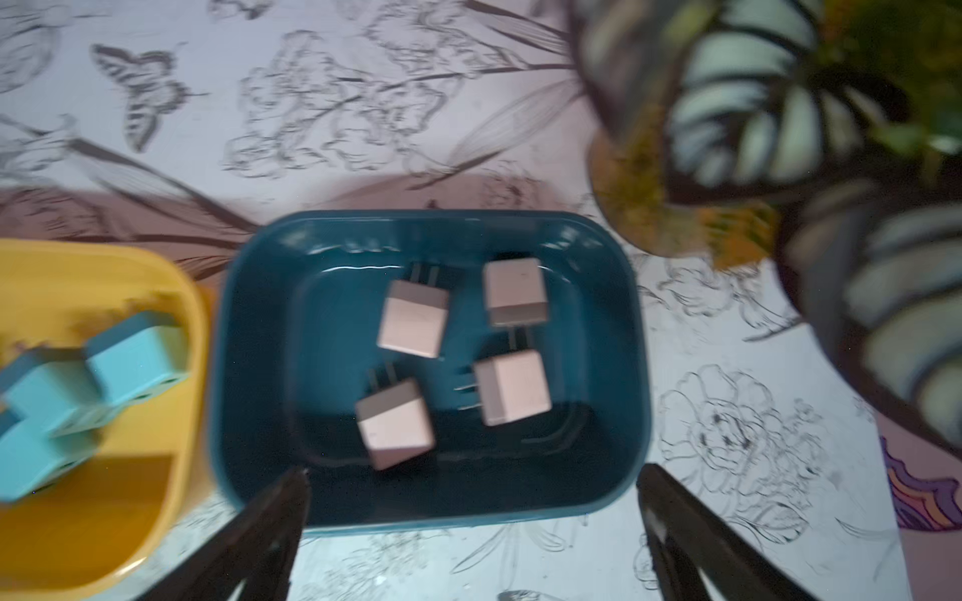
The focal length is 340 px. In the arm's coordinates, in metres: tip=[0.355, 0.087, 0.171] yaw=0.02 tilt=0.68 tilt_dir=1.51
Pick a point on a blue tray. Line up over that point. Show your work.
Blue tray: at (556, 464)
Spot straight below the gripper: (462, 417)
Error right in the picture ≈ 0.066 m
Error up in the picture ≈ -0.028 m
Picture right, in the arm's axes = (cos(yaw), sin(yaw)) = (cos(0.02), sin(0.02)) = (1.000, 0.020)
Picture up, in the arm's axes = (-sin(yaw), cos(yaw)) = (-0.020, 1.000)
Move = error right · picture right + error up · picture up = 0.066 · (1.000, 0.020) + (-0.028) · (-0.020, 1.000) = (0.067, -0.027) m
Goal = tip + move = (0.355, 0.087) + (0.067, -0.027) = (0.422, 0.060) m
Distance to move = √(0.067² + (-0.027)²) = 0.072 m
Lined up to begin with (within 0.02 m)? 0.072 ≥ 0.02, so no
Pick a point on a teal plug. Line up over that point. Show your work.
Teal plug: at (138, 353)
Spot straight below the gripper: (462, 417)
Error right in the picture ≈ -0.207 m
Error up in the picture ≈ 0.040 m
Picture right, in the arm's axes = (cos(yaw), sin(yaw)) = (cos(0.02), sin(0.02)) = (1.000, 0.020)
Picture up, in the arm's axes = (-sin(yaw), cos(yaw)) = (-0.020, 1.000)
Move = error right · picture right + error up · picture up = -0.207 · (1.000, 0.020) + 0.040 · (-0.020, 1.000) = (-0.208, 0.036) m
Goal = tip + move = (0.355, 0.087) + (-0.208, 0.036) = (0.147, 0.123) m
Distance to move = √((-0.208)² + 0.036²) = 0.211 m
Lined up to begin with (within 0.02 m)? 0.211 ≥ 0.02, so no
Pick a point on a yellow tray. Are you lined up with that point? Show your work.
Yellow tray: at (78, 533)
Spot straight below the gripper: (462, 417)
Error right in the picture ≈ -0.233 m
Error up in the picture ≈ -0.060 m
Picture right, in the arm's axes = (cos(yaw), sin(yaw)) = (cos(0.02), sin(0.02)) = (1.000, 0.020)
Picture up, in the arm's axes = (-sin(yaw), cos(yaw)) = (-0.020, 1.000)
Move = error right · picture right + error up · picture up = -0.233 · (1.000, 0.020) + (-0.060) · (-0.020, 1.000) = (-0.232, -0.065) m
Goal = tip + move = (0.355, 0.087) + (-0.232, -0.065) = (0.123, 0.022) m
Distance to move = √((-0.232)² + (-0.065)²) = 0.241 m
Lined up (within 0.02 m)? 0.241 ≥ 0.02, so no
